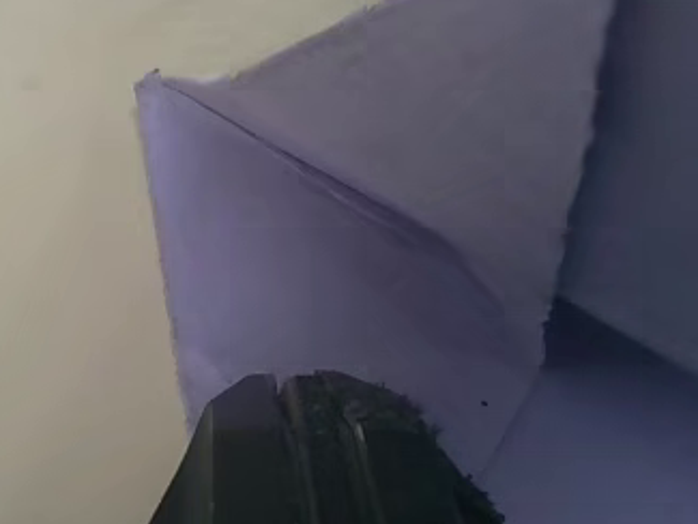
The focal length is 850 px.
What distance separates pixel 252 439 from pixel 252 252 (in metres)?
0.04

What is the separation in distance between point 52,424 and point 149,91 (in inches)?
2.12

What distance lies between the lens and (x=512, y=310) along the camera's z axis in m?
0.10

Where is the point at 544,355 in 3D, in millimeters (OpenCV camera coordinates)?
(21, 10, 95)

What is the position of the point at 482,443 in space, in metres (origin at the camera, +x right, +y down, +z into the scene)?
(0.014, 0.020, 0.093)

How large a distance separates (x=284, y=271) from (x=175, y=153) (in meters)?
0.03

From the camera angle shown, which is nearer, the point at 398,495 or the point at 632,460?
the point at 398,495

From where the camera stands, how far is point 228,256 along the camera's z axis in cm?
10.6

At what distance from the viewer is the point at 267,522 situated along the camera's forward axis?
0.201 feet

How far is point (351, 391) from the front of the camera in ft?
0.27

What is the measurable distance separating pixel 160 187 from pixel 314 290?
1.15 inches

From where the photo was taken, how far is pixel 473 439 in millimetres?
93

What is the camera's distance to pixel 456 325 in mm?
98

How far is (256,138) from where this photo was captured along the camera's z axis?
0.11 meters

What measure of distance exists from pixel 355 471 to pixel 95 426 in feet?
0.15

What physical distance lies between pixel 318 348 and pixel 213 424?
2.5 cm

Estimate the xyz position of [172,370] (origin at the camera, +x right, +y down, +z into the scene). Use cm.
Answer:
(-2.1, 1.3, 10.1)

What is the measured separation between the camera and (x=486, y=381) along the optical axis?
0.10 metres

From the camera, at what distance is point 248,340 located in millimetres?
100

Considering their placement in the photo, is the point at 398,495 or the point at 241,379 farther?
the point at 241,379
